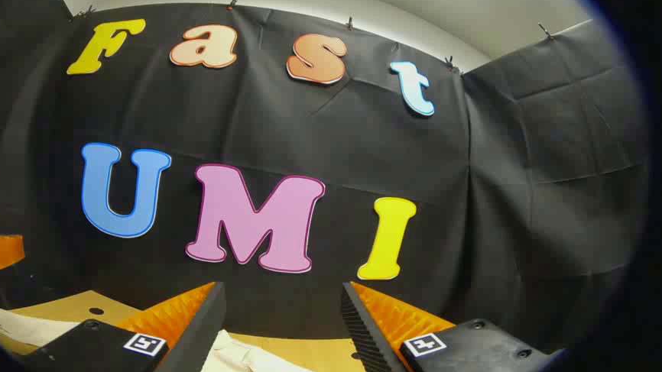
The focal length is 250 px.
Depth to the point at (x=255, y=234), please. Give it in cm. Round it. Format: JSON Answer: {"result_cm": 63}
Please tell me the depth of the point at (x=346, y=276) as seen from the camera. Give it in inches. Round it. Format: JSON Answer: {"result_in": 29}
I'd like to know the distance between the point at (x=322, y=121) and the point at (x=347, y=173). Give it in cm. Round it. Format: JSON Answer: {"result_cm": 20}
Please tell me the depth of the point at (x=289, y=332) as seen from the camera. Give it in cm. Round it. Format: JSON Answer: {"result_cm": 68}
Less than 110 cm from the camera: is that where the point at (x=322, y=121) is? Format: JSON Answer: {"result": true}
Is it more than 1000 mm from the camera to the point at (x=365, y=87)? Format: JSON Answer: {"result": false}
